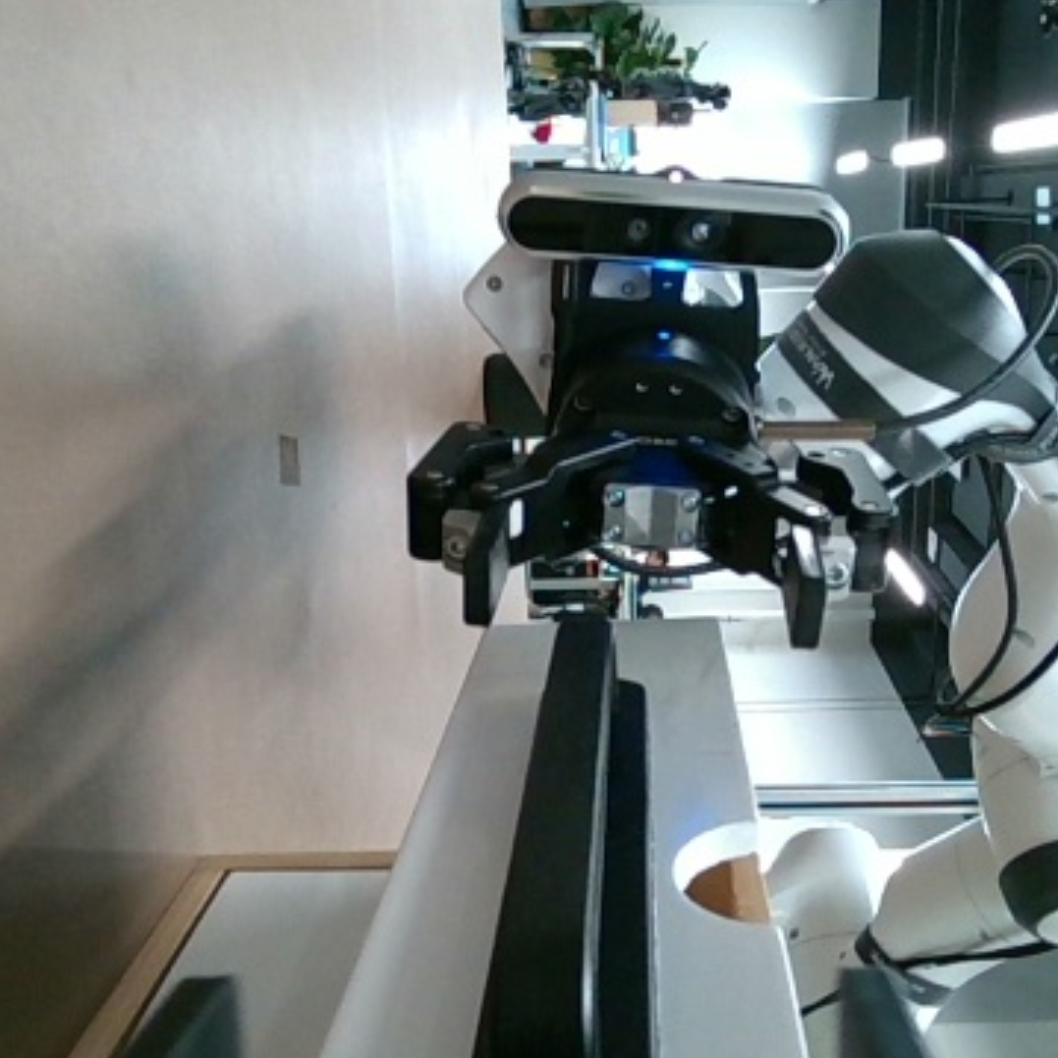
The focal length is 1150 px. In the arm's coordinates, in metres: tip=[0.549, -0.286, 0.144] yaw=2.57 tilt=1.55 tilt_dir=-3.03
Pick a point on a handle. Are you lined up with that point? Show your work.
Handle: pixel (564, 974)
Going straight down, the gripper lands at: (492, 1006)
Offset right in the image ≈ -0.007 m (measured in the arm's xy plane; from this camera angle, the point appears right of the landing spot)
Offset up in the image ≈ 0.002 m
Image right, in the arm's axes = (cos(yaw), sin(yaw)) = (cos(2.57), sin(2.57)) = (-0.841, 0.541)
Image up, in the arm's axes = (-sin(yaw), cos(yaw)) = (-0.541, -0.841)
Move = offset right · image right + offset up · image up = -0.007 · (-0.841, 0.541) + 0.002 · (-0.541, -0.841) = (0.005, -0.005) m
New position = tip + move = (0.549, -0.286) + (0.005, -0.005) = (0.554, -0.291) m
Distance to move = √(0.005² + (-0.005)²) = 0.007 m
Lined up (within 0.02 m)? 0.007 < 0.02, so yes
